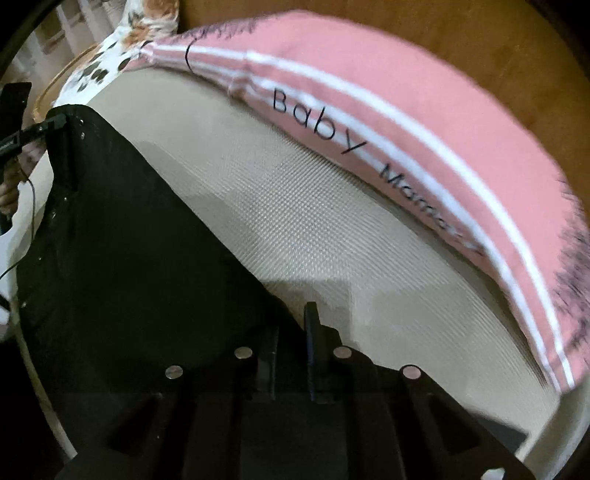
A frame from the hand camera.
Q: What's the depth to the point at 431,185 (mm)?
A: It's roughly 132 millimeters from the lens.
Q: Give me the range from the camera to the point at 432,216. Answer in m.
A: Somewhere near 0.15 meters.
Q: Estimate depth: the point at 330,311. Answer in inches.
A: Looks like 6 inches.
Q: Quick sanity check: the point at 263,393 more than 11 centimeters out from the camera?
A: No
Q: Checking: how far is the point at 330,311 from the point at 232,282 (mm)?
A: My estimate is 75 millimeters.
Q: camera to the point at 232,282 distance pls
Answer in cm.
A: 16 centimeters, roughly.
